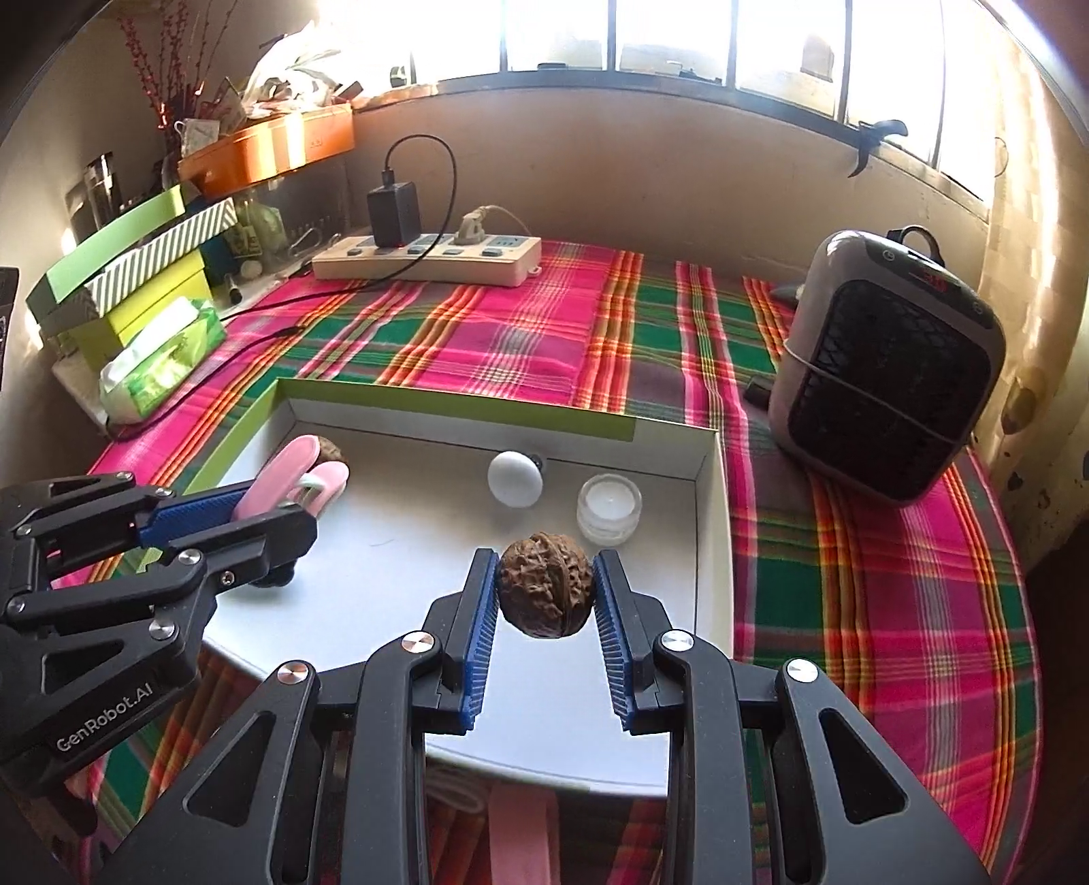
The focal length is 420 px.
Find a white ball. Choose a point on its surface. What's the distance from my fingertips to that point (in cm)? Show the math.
Where the fingertips would meet: pixel (544, 572), depth ≈ 12.9 cm
White ball: pixel (516, 483), depth ≈ 17.7 cm
Forward = object depth - fingertip depth = 17.7 - 12.9 = 4.8 cm
Right of the fingertips ≈ -1.2 cm
Down from the fingertips ≈ -2.5 cm
Total distance = √(forward² + right² + down²) = √(4.8² + (-1.2)² + (-2.5)²) = 5.5 cm
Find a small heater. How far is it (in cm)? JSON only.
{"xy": [894, 355], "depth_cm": 13.6}
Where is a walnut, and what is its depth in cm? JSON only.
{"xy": [546, 578], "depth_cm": 10.4}
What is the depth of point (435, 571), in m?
0.168
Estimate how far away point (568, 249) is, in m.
0.422
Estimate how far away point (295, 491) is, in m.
0.127
